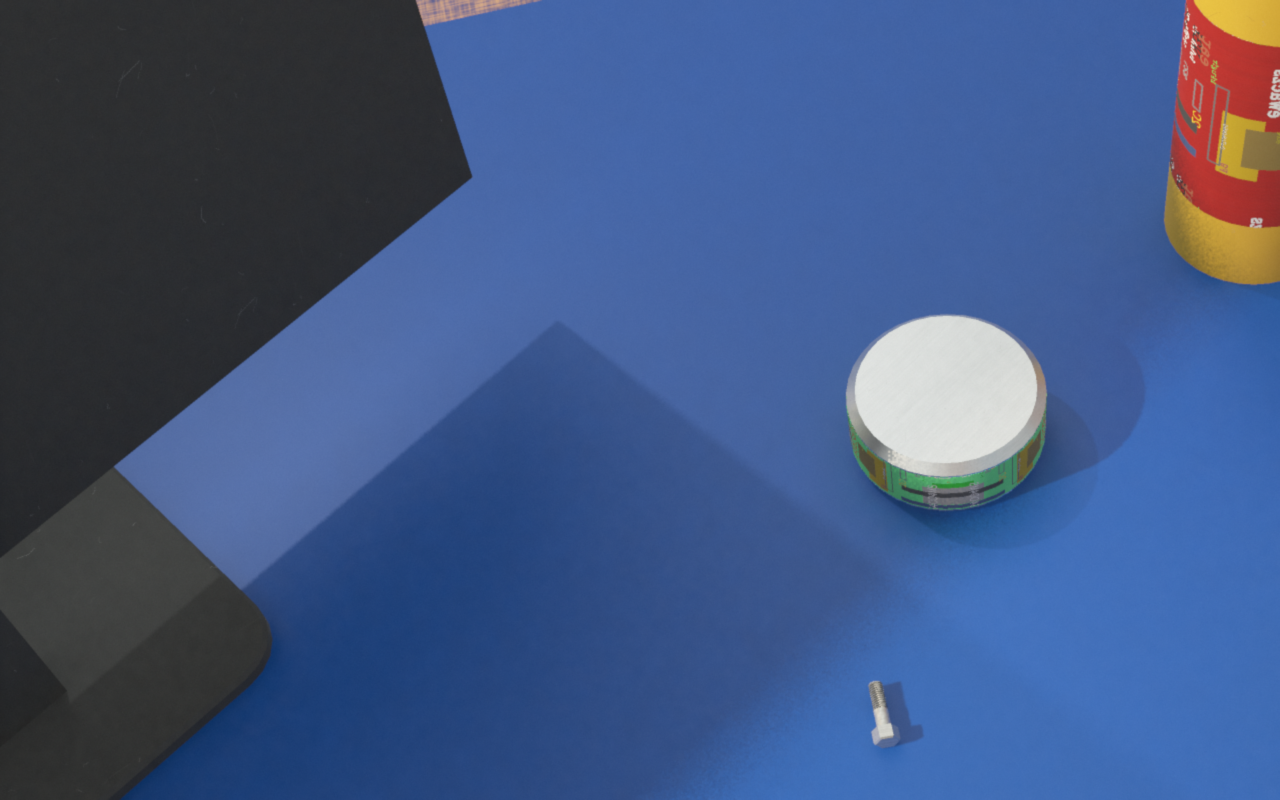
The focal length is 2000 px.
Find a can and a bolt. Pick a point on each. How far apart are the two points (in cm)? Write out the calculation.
Can: pixel (947, 412), depth: about 84.8 cm
Bolt: pixel (882, 718), depth: about 80.2 cm
Difference in the image plane: about 12.7 cm
Depth difference = 84.8 - 80.2 = 4.6 cm
Straight-line distance = sqrt(difference in the image plane^2 + depth difference^2) = sqrt(12.7^2 + 4.6^2) = 13.5 cm
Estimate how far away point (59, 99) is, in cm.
72.1
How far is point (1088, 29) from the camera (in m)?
1.011
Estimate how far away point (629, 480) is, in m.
0.894
